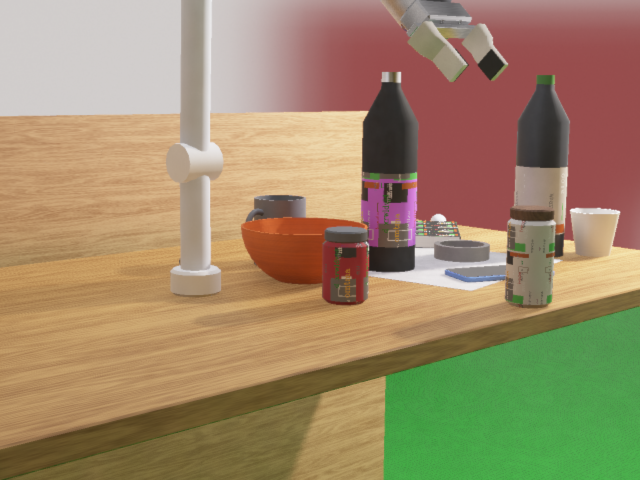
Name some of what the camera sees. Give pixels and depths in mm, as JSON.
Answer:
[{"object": "jar", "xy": [530, 256], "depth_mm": 1310}, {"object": "bottle", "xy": [543, 155], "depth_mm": 1690}]

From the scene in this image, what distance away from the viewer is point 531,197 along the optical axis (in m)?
1.707

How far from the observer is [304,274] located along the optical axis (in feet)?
4.723

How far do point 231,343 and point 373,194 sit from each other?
0.503 m

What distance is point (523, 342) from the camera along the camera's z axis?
14.431 ft

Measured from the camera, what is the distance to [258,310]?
1.296 metres

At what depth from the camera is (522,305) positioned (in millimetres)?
1324

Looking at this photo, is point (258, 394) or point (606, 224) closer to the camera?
point (258, 394)

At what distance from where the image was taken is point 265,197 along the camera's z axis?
1.655 metres

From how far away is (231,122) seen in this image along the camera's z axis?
1941 mm

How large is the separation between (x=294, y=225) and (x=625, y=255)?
60.4cm

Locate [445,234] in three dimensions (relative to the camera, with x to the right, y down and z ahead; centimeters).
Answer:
(22.9, -1.0, 182.3)

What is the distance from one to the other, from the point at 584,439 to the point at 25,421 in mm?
2619

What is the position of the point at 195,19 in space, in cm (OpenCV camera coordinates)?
(-16.5, -29.2, 132.2)

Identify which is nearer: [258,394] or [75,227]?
[258,394]

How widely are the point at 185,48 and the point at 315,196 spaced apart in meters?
0.819

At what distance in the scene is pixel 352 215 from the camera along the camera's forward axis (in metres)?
2.199

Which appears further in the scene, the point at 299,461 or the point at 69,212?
the point at 299,461
